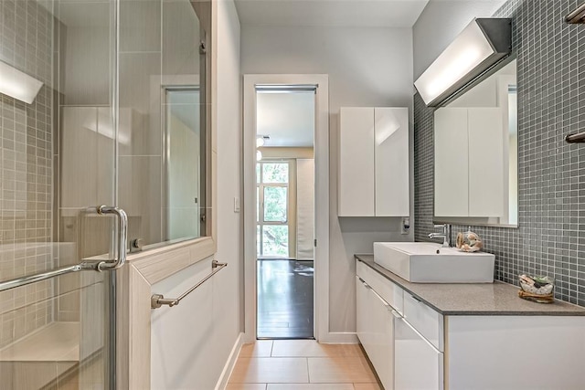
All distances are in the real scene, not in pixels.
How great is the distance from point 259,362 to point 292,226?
5483 millimetres

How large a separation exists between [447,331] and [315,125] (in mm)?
2108

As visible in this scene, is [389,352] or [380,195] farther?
[380,195]

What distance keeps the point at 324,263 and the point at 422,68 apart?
5.86 feet

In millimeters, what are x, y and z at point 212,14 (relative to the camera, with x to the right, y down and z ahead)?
(-443, -1003, 1969)

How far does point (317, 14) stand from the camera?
2887mm

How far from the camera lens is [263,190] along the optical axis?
8.09m

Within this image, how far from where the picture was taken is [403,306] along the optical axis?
1.74 m

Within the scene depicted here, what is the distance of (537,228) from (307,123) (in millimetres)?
4676

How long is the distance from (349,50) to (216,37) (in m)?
1.44

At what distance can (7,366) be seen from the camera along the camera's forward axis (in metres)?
0.70

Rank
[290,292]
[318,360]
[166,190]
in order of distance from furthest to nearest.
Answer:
[290,292]
[318,360]
[166,190]

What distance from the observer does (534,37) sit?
5.16ft

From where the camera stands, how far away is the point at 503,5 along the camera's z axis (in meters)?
1.81

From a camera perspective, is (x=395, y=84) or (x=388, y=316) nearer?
(x=388, y=316)

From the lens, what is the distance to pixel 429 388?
4.56ft

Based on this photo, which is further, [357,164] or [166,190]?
[357,164]

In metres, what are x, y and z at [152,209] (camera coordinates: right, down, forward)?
(-0.54, 0.06, 1.37)

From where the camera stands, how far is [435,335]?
4.37 ft

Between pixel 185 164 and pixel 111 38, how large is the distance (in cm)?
66

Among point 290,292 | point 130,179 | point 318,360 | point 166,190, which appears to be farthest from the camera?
point 290,292

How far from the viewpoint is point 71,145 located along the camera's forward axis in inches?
36.1

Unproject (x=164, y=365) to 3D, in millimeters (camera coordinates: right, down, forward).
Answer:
(-452, 602, 1250)
